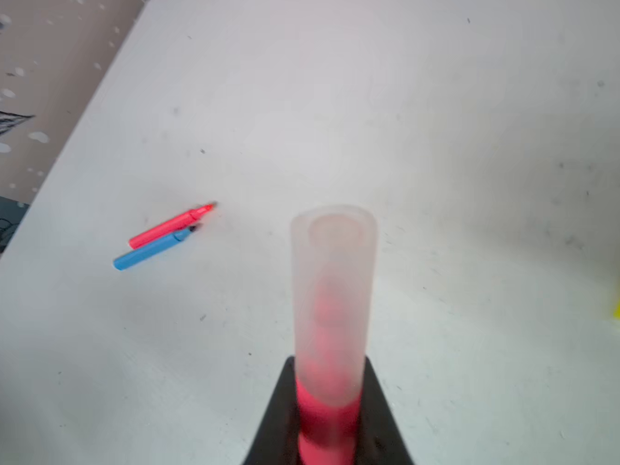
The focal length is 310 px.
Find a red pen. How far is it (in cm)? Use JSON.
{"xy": [188, 218], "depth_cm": 35.8}
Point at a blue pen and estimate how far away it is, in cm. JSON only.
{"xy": [155, 247], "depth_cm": 36.4}
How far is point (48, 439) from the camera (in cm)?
34.5
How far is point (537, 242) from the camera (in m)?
0.23
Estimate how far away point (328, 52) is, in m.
0.38
